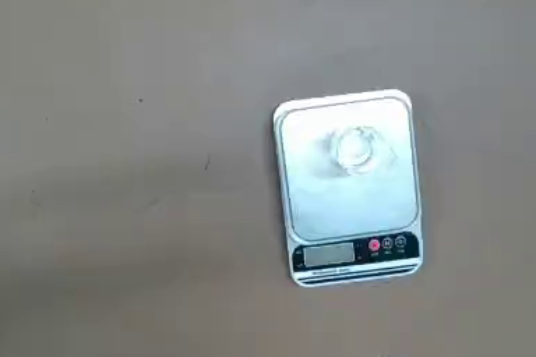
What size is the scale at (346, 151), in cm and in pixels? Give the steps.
True size ≈ 20.3 cm
Edges: (339, 95), (361, 279)
Size in pixels = √((361 − 339)² + (279 − 95)²) = 185 px
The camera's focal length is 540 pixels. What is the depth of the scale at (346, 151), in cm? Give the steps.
Depth = focal length × true size / size in pixels = 540 × 20.3 / 185 = 59.3 cm
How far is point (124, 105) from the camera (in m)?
0.58
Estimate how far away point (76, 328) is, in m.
0.61
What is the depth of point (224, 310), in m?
0.61
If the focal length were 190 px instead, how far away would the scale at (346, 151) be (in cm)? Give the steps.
Depth = focal length × true size / size in pixels = 190 × 20.3 / 185 = 20.8 cm
